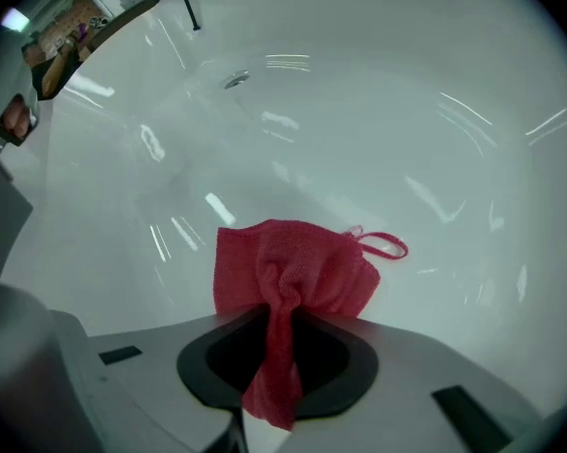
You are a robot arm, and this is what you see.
- direct distance the surface at (252, 304)–the red cloth at pixel (292, 269): 4.0 centimeters.
- range to the red cloth at pixel (292, 269): 10.3 centimeters.
- the surface at (301, 283) z distance from camera: 10.2 centimeters.
- range the surface at (290, 264) to the surface at (292, 301): 2.6 centimeters.
